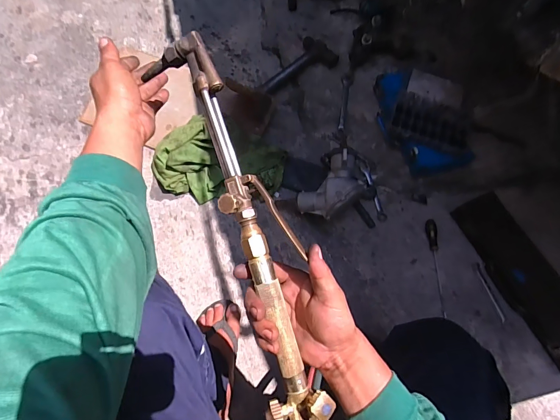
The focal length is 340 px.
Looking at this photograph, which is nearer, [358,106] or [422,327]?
[422,327]

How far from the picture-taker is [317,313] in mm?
355

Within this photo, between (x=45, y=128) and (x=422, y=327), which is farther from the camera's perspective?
(x=45, y=128)

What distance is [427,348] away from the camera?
51.7cm

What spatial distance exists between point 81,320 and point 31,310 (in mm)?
31

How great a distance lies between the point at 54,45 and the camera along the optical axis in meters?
1.117

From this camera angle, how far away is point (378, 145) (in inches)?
38.15

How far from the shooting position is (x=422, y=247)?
0.858 metres

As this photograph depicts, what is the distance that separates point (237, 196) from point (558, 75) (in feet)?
1.874

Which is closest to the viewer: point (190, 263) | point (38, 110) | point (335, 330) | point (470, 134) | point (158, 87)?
point (335, 330)

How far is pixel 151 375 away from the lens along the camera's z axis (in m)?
0.311

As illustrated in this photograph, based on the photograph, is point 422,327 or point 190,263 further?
point 190,263

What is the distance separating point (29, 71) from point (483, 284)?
1.462 metres

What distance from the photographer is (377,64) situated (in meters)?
1.084

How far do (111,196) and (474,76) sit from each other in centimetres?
115.8

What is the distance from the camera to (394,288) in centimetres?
81.8

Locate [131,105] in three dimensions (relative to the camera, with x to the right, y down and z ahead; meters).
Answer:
(-0.172, -0.122, 0.390)

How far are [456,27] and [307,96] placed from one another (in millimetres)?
557

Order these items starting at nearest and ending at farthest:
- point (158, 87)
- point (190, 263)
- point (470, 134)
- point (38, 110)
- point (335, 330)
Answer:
1. point (335, 330)
2. point (158, 87)
3. point (190, 263)
4. point (470, 134)
5. point (38, 110)

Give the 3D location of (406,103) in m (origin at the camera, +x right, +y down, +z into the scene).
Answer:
(0.345, -0.292, 0.922)

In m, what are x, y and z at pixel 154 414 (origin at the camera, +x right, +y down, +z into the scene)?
(-0.116, 0.189, 0.310)

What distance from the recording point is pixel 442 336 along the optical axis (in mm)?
518

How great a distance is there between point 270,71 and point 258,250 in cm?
87.2
